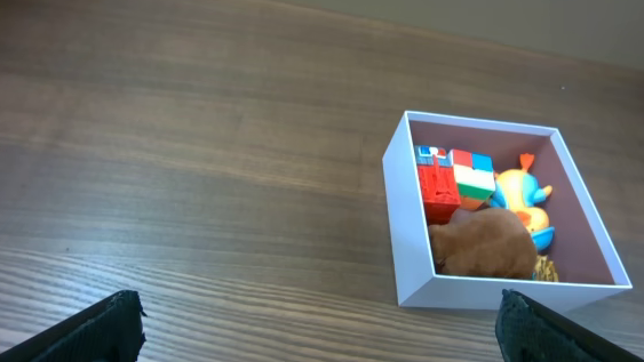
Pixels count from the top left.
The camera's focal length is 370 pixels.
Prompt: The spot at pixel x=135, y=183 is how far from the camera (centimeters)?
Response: That's 41.3 cm.

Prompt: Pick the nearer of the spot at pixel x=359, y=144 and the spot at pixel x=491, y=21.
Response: The spot at pixel x=359, y=144 is closest.

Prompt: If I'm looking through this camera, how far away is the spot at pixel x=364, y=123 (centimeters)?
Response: 51.6 cm.

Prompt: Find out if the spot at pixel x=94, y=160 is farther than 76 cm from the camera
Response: No

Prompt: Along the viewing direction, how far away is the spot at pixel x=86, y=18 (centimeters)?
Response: It's 54.9 cm away.

